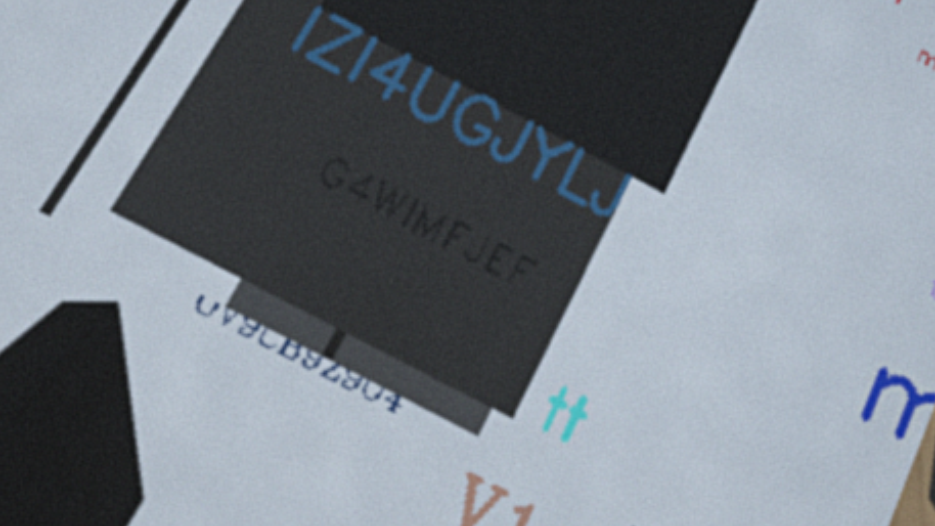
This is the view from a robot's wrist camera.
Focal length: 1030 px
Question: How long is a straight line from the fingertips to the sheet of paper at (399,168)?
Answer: About 0.083 m.

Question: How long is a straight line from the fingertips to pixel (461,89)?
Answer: About 0.089 m.

